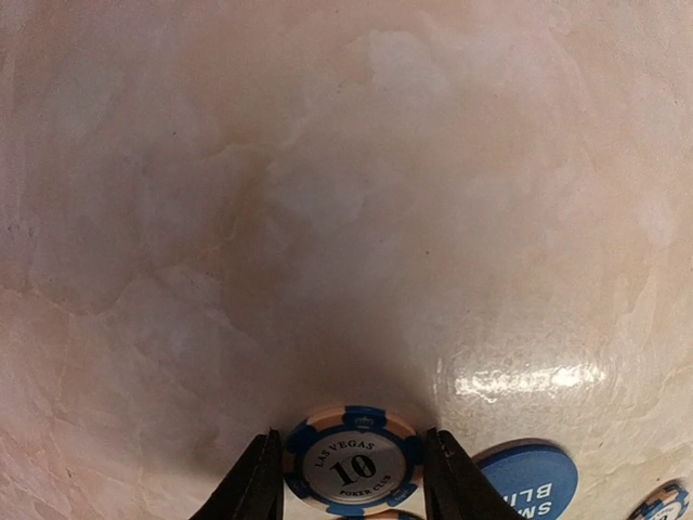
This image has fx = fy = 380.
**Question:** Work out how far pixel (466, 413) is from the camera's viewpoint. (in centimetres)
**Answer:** 9.3

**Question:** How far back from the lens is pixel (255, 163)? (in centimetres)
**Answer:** 8.1

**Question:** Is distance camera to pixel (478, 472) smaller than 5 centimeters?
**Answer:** No

